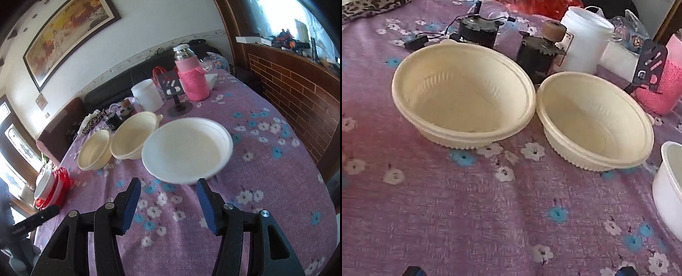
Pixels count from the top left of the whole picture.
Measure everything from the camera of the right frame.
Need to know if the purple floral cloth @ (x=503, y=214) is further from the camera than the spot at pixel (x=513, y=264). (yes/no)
yes
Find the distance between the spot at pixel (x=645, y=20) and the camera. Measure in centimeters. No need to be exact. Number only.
169
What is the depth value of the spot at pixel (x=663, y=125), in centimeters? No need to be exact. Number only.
46
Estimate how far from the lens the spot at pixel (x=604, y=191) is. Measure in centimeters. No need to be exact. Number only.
30
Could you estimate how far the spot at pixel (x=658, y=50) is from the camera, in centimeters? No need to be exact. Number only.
41
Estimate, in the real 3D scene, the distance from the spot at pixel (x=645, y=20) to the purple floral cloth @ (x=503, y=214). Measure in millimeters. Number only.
1912
